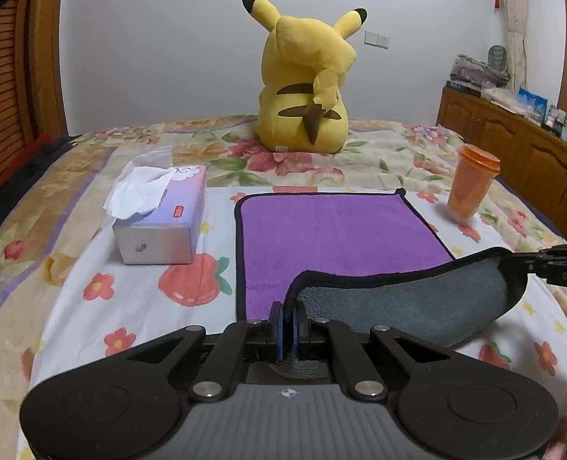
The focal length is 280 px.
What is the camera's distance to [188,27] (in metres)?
1.159

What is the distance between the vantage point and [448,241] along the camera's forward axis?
37.8 cm

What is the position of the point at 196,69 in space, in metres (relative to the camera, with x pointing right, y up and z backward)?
(-0.501, 0.929, -1.326)

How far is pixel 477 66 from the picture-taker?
1.199 meters

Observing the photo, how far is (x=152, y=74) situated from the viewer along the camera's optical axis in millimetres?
1287

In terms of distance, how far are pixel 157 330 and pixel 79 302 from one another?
4.16 inches

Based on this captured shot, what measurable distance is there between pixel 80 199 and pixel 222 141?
408mm

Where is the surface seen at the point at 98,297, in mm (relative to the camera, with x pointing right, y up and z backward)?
(-199, -69, -238)

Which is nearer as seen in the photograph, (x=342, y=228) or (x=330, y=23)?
(x=342, y=228)

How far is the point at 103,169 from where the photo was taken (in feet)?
1.684

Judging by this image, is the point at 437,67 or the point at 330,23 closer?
the point at 330,23

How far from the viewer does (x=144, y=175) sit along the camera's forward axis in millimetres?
314

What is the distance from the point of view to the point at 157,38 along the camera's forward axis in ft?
3.795

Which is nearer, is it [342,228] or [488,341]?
[488,341]

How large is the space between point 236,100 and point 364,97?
805mm

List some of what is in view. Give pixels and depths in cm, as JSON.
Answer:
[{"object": "bed", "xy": [103, 306], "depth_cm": 23.1}]

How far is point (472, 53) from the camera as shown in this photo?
1.355 meters

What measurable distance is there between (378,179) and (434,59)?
160.1cm
